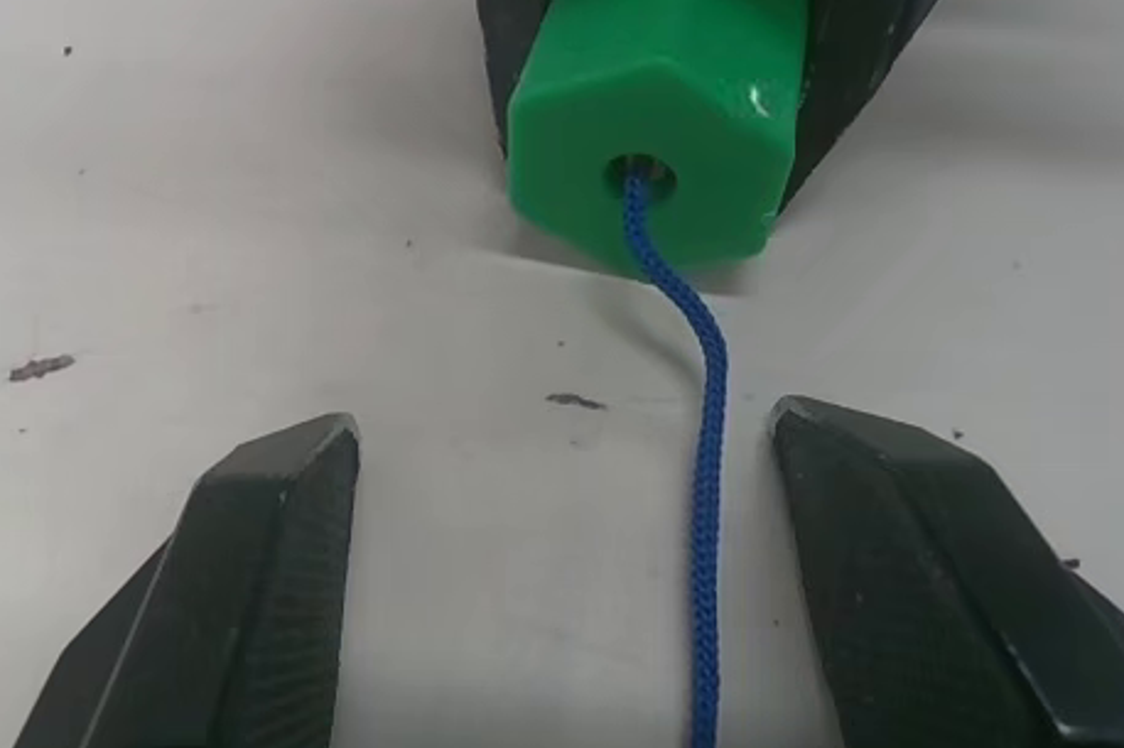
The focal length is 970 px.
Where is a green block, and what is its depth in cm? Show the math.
Pixel: (673, 33)
Opposite edges: (526, 68), (799, 98)
Apparent size = √((799 − 526)² + (98 − 68)²) = 275 px
Actual size ≈ 2.7 cm
Depth = focal length × actual size ÷ apparent size = 970 × 2.7 ÷ 275 = 9.5 cm
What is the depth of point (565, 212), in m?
0.105
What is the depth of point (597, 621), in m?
0.091
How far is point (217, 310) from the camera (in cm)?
11.4
